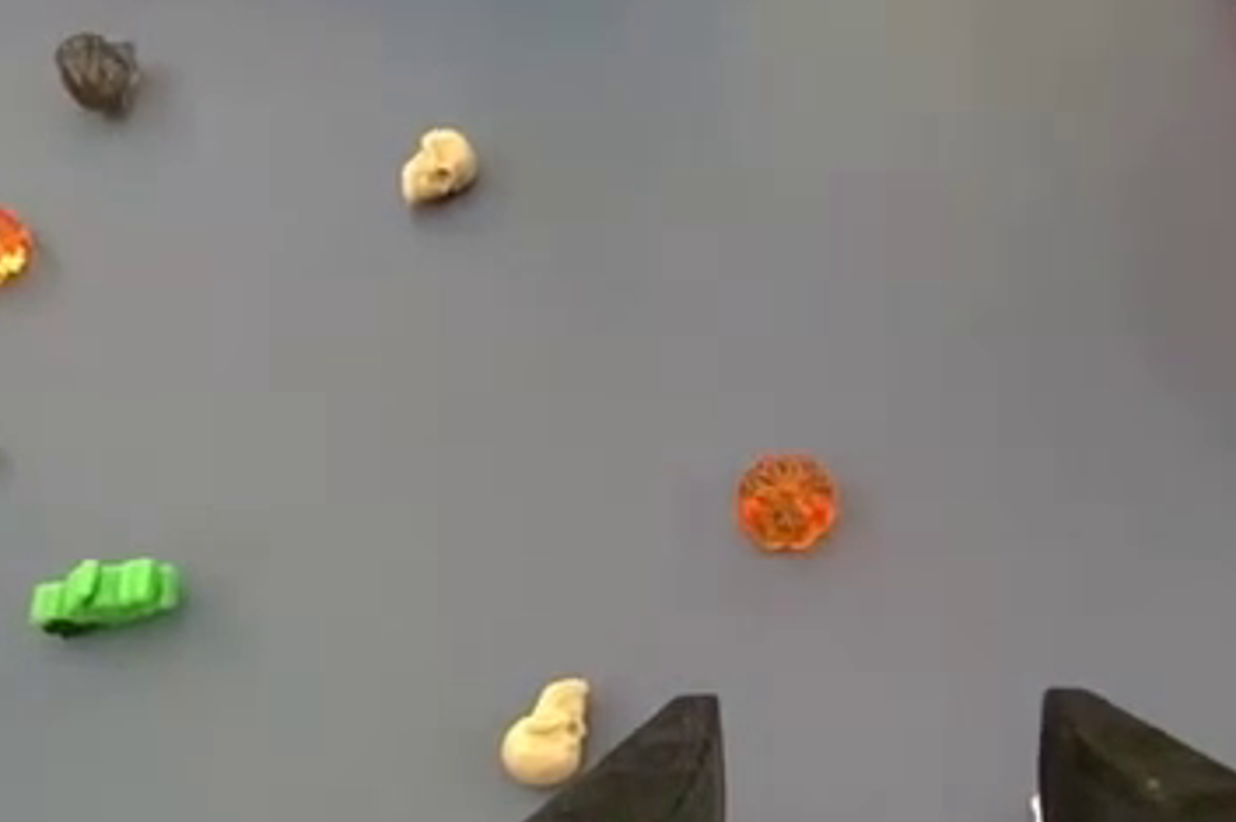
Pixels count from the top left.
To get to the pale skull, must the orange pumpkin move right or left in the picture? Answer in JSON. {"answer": "left"}
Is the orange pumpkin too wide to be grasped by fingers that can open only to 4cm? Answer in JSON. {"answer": false}
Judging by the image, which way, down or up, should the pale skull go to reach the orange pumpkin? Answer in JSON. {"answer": "up"}
